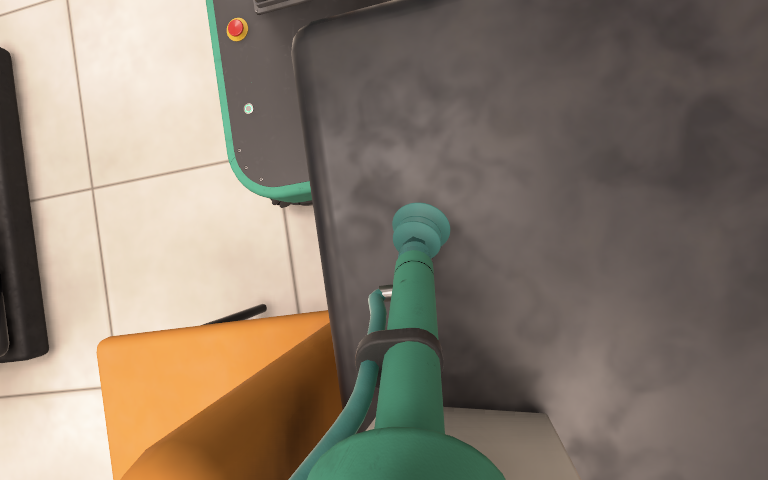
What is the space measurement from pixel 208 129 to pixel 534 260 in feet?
3.607

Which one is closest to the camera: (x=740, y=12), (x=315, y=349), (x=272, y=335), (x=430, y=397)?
(x=430, y=397)

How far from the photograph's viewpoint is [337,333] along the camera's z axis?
23.7 cm

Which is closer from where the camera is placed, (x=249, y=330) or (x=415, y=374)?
(x=415, y=374)

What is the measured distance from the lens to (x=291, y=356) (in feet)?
1.036

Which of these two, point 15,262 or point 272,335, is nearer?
point 272,335

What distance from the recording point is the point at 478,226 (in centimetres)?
21.8

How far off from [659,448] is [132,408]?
0.668 m

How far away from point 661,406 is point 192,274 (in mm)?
1136

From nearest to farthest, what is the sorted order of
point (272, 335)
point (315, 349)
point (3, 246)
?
point (315, 349), point (272, 335), point (3, 246)

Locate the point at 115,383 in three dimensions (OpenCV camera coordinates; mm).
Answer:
(-413, 221, 588)

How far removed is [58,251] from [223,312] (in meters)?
0.583

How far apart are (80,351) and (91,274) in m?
0.240

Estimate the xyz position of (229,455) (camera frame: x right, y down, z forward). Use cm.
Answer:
(-7.6, 10.6, 18.8)

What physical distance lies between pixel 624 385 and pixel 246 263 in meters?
1.005

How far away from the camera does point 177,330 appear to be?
58.2cm

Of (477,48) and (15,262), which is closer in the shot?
(477,48)

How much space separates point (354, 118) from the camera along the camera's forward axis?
23.1 cm

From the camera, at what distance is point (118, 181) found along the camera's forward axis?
1140 mm

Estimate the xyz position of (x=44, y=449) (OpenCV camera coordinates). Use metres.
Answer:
(-1.061, 0.654, 1.195)

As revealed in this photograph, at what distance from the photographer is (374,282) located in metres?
0.229

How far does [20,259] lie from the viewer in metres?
1.135

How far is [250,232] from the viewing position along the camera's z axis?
1.067 m
